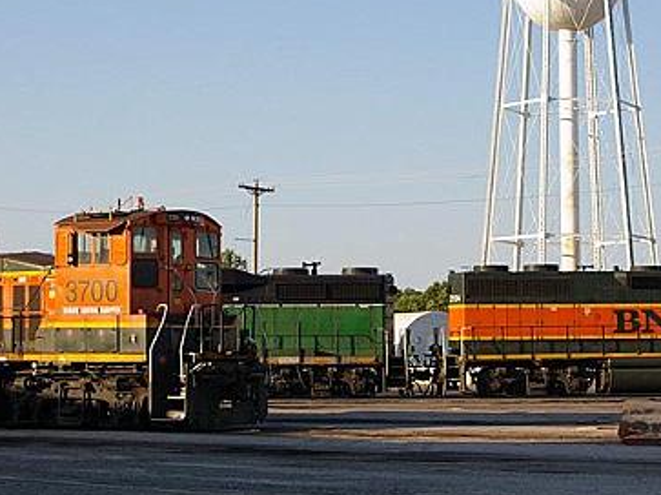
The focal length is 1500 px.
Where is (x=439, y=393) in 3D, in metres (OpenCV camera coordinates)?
(3.65, 4.90, 50.13)

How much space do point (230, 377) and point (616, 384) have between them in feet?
65.8

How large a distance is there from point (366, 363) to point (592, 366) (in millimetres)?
7116

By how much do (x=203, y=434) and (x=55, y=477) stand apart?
9396 mm

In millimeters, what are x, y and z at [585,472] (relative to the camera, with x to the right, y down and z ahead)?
(3334, 2942, 19587)

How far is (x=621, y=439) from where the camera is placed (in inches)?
987

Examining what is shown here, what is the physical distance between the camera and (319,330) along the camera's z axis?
47.4 m

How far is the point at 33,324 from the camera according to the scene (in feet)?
102

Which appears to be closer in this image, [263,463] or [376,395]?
[263,463]

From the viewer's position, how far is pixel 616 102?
191 feet

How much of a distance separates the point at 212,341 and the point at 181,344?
756 mm

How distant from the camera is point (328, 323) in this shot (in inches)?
1867

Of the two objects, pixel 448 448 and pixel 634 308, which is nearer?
pixel 448 448

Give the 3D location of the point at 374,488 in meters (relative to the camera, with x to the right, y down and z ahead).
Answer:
(0.52, 2.84, 17.70)

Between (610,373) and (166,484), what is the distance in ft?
98.2

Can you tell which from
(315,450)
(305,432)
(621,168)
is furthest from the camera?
(621,168)

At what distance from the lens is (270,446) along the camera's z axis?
24.8m

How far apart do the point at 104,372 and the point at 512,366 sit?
66.3 feet

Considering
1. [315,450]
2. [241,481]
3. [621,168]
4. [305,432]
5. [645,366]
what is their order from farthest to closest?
[621,168] → [645,366] → [305,432] → [315,450] → [241,481]

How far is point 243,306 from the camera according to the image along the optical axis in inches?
1832

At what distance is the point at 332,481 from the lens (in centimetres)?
1861

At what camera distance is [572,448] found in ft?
78.6

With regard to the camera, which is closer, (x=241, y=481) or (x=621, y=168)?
(x=241, y=481)
